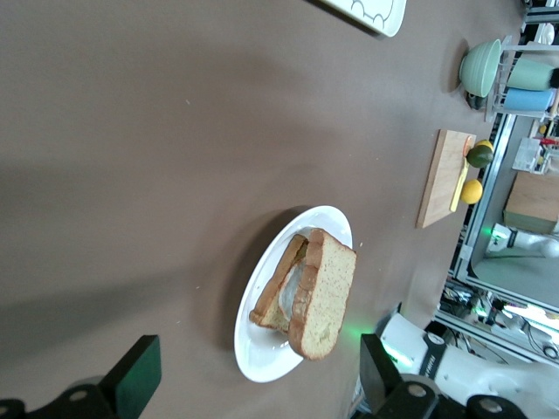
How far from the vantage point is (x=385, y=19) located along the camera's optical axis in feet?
1.429

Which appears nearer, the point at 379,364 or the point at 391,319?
the point at 379,364

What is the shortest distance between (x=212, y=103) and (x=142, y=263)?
13.9cm

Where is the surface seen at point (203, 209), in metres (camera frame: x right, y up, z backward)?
(-0.069, 0.004, -0.295)

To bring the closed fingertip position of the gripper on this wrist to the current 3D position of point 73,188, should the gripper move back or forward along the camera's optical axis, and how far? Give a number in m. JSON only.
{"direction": "forward", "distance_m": 0.046}

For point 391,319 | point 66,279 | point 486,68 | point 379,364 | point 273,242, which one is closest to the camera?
point 379,364

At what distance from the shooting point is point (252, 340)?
14.91 inches

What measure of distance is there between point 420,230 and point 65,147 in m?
0.827

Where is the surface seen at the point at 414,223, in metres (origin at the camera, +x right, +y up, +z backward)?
(0.316, -0.025, -0.809)

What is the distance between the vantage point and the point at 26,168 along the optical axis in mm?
189

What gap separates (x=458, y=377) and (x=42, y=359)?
2.585 ft

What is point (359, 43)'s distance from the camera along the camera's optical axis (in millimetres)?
412

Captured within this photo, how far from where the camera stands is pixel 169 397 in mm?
328

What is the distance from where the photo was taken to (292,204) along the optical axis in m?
0.397

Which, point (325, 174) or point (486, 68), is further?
point (486, 68)

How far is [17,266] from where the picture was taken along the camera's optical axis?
0.198m

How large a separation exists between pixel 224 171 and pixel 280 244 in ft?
0.379

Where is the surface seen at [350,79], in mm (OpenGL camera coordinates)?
(85, 167, -420)

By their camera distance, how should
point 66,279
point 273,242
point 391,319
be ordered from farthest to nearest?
1. point 391,319
2. point 273,242
3. point 66,279

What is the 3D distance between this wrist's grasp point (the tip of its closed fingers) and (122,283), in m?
0.143

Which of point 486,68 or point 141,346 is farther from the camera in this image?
point 486,68

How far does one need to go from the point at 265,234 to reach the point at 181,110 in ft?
0.551

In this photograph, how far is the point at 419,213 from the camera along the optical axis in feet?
2.668

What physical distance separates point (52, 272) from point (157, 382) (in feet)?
0.392

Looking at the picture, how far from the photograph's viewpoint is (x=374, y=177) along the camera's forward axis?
554 millimetres

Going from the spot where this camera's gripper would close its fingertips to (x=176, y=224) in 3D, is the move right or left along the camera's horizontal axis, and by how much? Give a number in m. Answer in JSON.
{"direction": "left", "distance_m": 0.077}

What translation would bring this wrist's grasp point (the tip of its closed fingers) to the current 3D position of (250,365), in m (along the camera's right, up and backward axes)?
(-0.025, -0.105, -0.207)
